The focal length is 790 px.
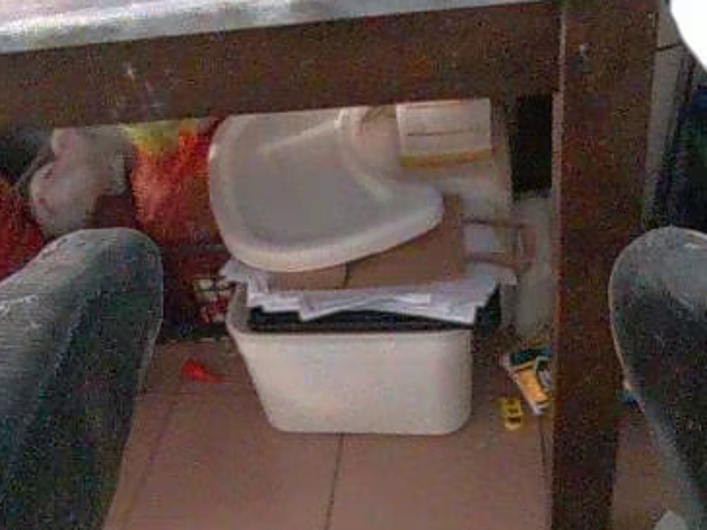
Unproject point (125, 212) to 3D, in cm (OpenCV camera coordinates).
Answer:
(-35.8, -8.3, 123.7)

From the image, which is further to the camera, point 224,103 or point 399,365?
point 399,365

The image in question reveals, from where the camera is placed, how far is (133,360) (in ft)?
0.293

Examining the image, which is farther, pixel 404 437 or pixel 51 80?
pixel 404 437

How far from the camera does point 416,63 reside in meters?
0.549

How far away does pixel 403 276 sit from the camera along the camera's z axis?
3.197 feet

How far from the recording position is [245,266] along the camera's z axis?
40.55 inches

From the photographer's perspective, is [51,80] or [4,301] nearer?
[4,301]

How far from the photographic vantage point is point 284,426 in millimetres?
1132

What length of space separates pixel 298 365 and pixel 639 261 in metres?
0.951

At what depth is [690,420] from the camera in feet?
0.274

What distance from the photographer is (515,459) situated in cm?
104.9

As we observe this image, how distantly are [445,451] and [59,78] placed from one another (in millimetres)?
714

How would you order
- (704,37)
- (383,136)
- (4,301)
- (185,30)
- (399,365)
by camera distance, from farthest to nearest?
(383,136) → (399,365) → (185,30) → (704,37) → (4,301)

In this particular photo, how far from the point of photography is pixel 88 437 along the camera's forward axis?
0.075 meters

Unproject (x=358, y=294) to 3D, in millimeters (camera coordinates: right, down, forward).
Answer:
(6, 35, 965)

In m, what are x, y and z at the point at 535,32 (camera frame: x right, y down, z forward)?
(0.121, -0.156, 0.522)

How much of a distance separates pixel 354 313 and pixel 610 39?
542 mm

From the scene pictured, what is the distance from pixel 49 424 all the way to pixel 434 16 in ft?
1.624

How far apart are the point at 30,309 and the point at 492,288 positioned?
2.935ft

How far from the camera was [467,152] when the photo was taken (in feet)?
3.618

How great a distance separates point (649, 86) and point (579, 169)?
0.078 meters

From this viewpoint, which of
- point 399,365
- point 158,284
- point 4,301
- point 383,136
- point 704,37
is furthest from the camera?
point 383,136
